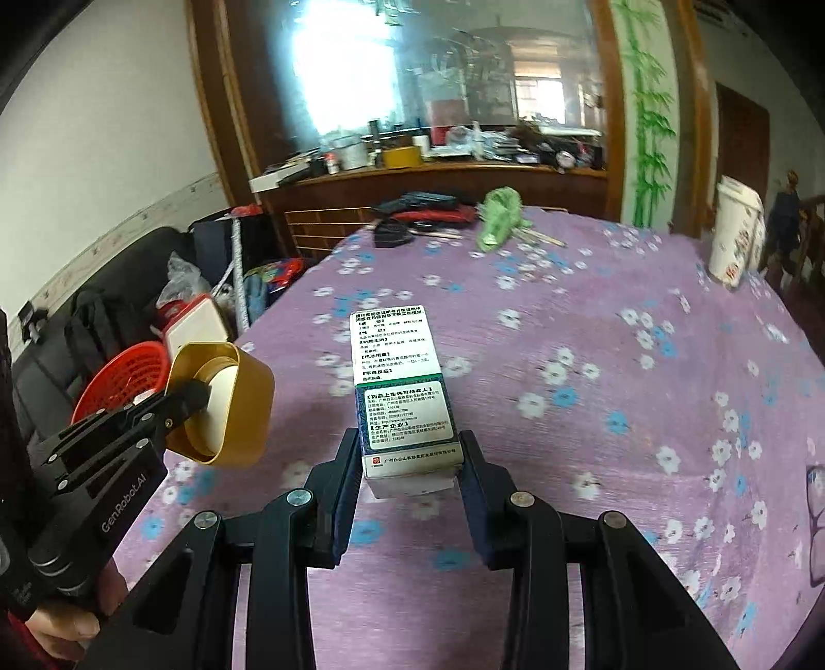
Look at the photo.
A gripper closing on the box needs an opening of about 3.3 cm.
Measured from the camera, the box is 10.3 cm away.
